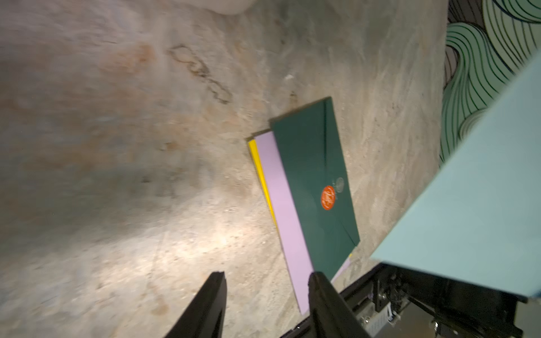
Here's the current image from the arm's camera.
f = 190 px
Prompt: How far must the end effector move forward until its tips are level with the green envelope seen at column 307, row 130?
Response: Around 164 mm forward.

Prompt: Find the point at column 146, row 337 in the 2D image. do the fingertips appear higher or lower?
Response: The fingertips are higher in the 2D image.

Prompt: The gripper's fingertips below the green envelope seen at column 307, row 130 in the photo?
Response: Yes.

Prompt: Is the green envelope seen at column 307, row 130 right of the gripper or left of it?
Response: Looks like right.

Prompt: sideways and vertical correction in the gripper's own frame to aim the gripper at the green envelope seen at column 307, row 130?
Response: It's 49 mm right and 26 mm up.

